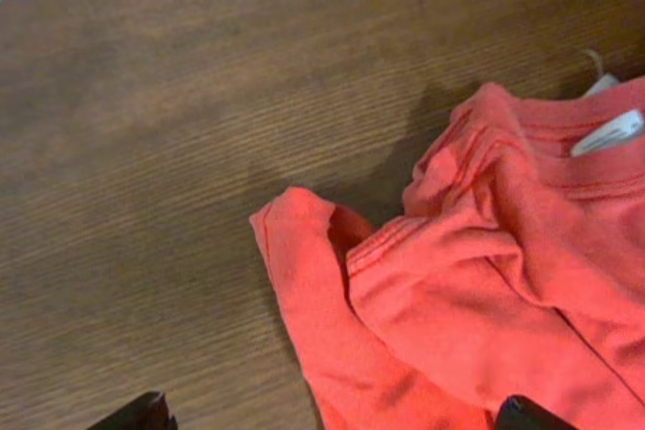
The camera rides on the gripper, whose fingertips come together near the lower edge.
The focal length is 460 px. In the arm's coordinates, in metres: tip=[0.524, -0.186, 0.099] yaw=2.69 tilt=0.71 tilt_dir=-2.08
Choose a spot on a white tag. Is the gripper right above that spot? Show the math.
White tag: at (624, 128)
Going straight down, the gripper lands at: (322, 401)
Error right in the picture ≈ 0.144 m
Error up in the picture ≈ 0.127 m
Picture right, in the arm's axes = (cos(yaw), sin(yaw)) = (cos(2.69), sin(2.69)) = (-0.900, 0.436)
Picture up, in the arm's axes = (-sin(yaw), cos(yaw)) = (-0.436, -0.900)
Move = error right · picture right + error up · picture up = 0.144 · (-0.900, 0.436) + 0.127 · (-0.436, -0.900) = (-0.185, -0.052) m
Target = tip + move = (0.524, -0.186) + (-0.185, -0.052) = (0.339, -0.238) m
Length of the move = √((-0.185)² + (-0.052)²) = 0.192 m
Lined up (within 0.02 m)? 0.192 ≥ 0.02, so no
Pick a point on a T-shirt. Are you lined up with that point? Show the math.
T-shirt: at (568, 280)
Going straight down, the gripper lands at: (322, 401)
Error right in the picture ≈ 0.097 m
Error up in the picture ≈ 0.047 m
Picture right, in the arm's axes = (cos(yaw), sin(yaw)) = (cos(2.69), sin(2.69)) = (-0.900, 0.436)
Picture up, in the arm's axes = (-sin(yaw), cos(yaw)) = (-0.436, -0.900)
Move = error right · picture right + error up · picture up = 0.097 · (-0.900, 0.436) + 0.047 · (-0.436, -0.900) = (-0.108, 0.000) m
Target = tip + move = (0.524, -0.186) + (-0.108, 0.000) = (0.416, -0.186) m
Length of the move = √((-0.108)² + 0.000²) = 0.108 m
Lined up (within 0.02 m)? 0.108 ≥ 0.02, so no
